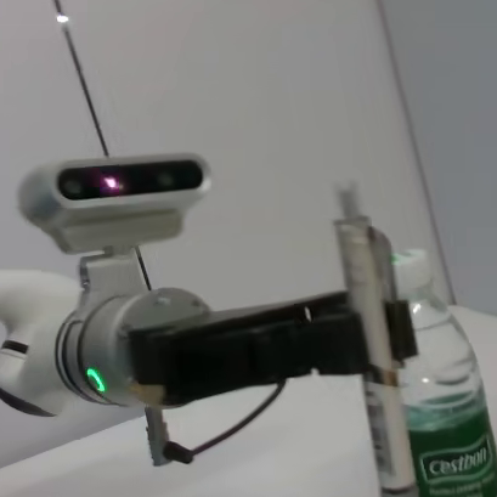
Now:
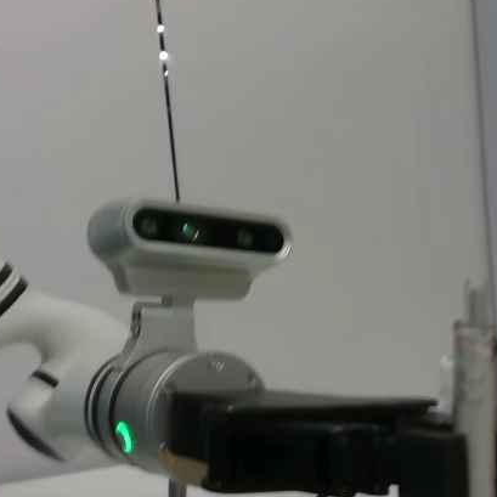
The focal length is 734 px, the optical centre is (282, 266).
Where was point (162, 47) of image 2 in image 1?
[59, 10]
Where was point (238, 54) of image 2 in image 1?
[137, 4]
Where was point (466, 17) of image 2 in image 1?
out of view
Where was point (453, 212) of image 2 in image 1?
[377, 125]
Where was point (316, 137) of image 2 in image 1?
[231, 76]
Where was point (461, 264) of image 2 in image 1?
[392, 174]
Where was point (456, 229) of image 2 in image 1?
[382, 141]
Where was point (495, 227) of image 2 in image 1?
[418, 133]
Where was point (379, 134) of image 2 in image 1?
[292, 61]
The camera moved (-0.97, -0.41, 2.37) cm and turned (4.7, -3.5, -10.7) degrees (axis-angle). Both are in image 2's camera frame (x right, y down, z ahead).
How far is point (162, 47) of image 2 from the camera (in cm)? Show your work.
In image 1: (59, 10)
Lens distortion: small
Without the rotation = (59, 10) rotated by (-4.7, 3.5, 10.7) degrees = (156, 48)
Parallax in x = 156 - 162 = -6 px, too small to triangulate
Estimated depth ≈ 77.8 cm
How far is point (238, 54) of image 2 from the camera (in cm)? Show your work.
In image 1: (137, 4)
Lens distortion: small
Without the rotation = (137, 4) rotated by (-4.7, 3.5, 10.7) degrees = (230, 54)
Parallax in x = 230 - 238 = -8 px, too small to triangulate
Estimated depth ≈ 79.2 cm
